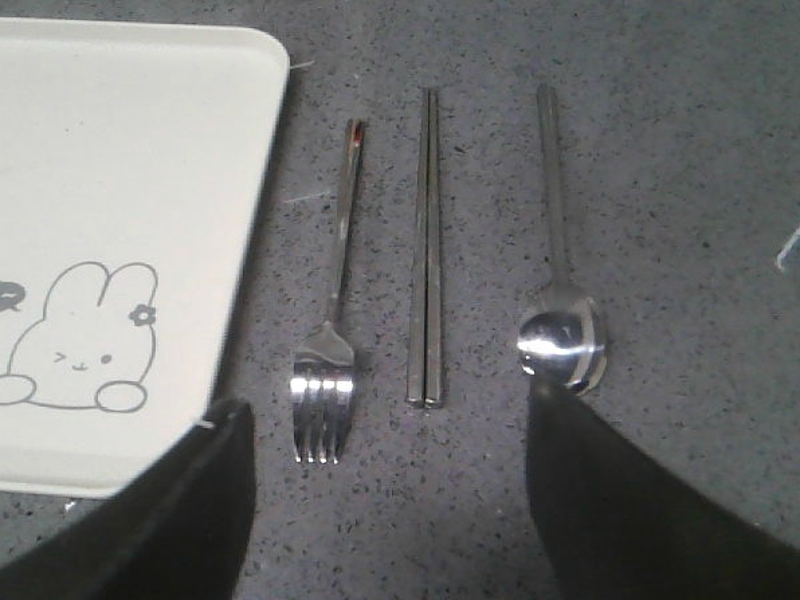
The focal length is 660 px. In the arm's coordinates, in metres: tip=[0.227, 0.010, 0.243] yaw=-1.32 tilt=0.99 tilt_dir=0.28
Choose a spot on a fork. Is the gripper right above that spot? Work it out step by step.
Fork: at (324, 361)
Spot straight below the gripper: (416, 592)
Gap right in the picture ~ -0.033 m
Gap up in the picture ~ 0.083 m
Picture right, in the arm's axes = (cos(yaw), sin(yaw)) = (cos(-1.32), sin(-1.32)) = (0.248, -0.969)
Picture up, in the arm's axes = (-sin(yaw), cos(yaw)) = (0.969, 0.248)
Move = gap right * picture right + gap up * picture up = -0.033 * (0.248, -0.969) + 0.083 * (0.969, 0.248) = (0.072, 0.053) m
Goal = tip + move = (0.227, 0.010) + (0.072, 0.053) = (0.299, 0.063) m
Distance to move = sqrt(0.072**2 + 0.053**2) = 0.089 m
Lined up (within 0.02 m)? 0.089 >= 0.02, so no
